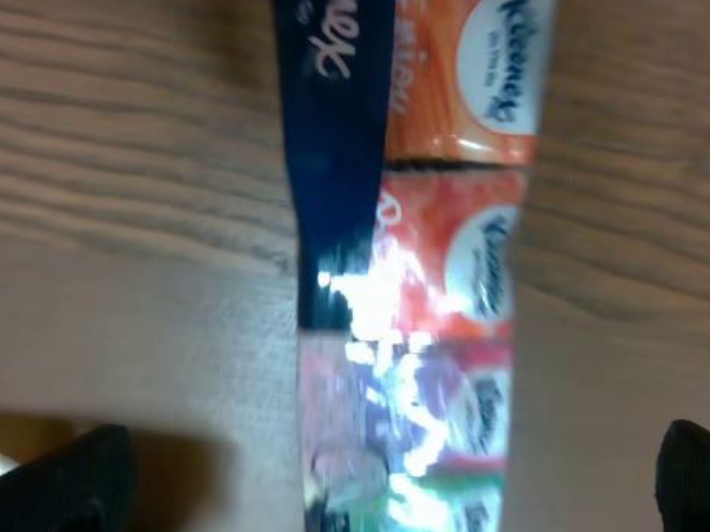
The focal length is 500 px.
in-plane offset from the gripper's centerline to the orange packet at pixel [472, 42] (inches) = right by 1.0; up by 2.8
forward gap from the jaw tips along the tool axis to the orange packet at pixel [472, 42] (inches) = 2.7
